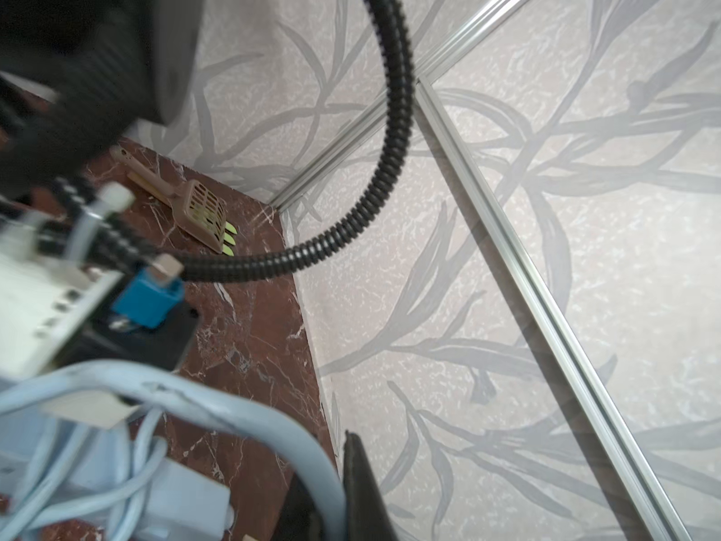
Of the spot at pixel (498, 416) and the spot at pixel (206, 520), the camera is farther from the spot at pixel (498, 416).
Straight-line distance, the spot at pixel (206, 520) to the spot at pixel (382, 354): 39.8 cm.
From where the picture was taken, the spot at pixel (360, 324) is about 58.9 cm away.
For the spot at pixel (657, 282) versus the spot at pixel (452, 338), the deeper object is the spot at pixel (452, 338).
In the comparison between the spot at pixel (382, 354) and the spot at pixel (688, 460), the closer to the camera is the spot at pixel (688, 460).
